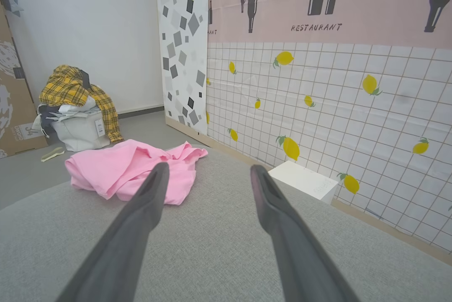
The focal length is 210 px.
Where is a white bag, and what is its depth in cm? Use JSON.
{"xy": [82, 134], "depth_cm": 130.2}
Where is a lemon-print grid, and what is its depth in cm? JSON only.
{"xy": [357, 133], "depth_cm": 68.4}
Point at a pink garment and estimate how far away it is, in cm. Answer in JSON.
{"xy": [110, 171], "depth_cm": 33.5}
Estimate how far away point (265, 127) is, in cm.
96.7
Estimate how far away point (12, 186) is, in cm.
105.1
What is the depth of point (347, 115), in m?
0.693
